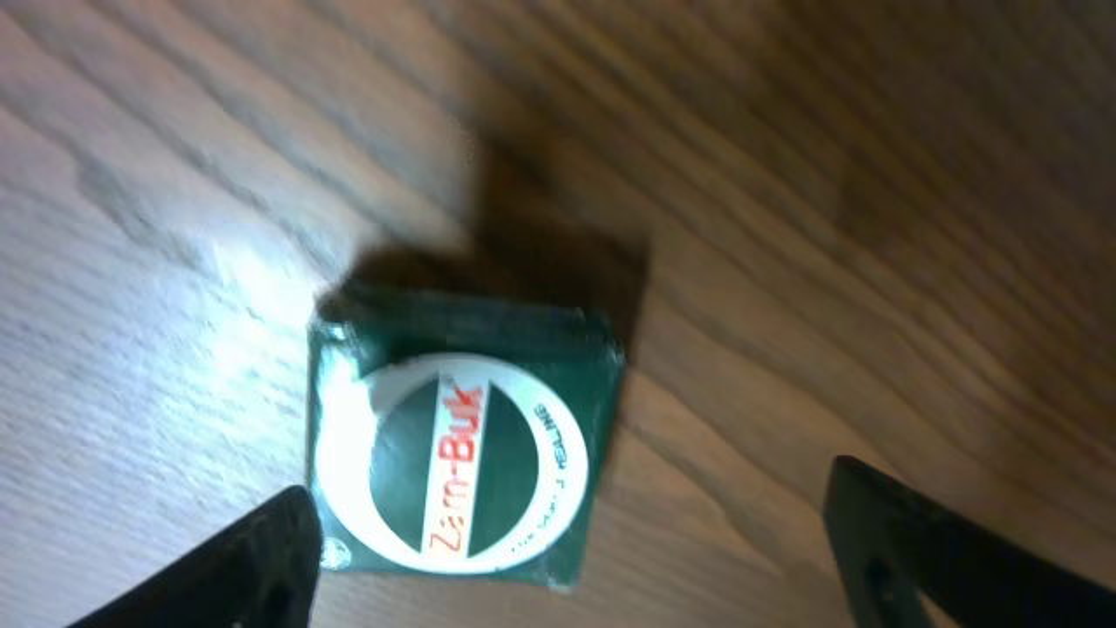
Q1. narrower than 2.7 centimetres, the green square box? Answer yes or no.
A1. no

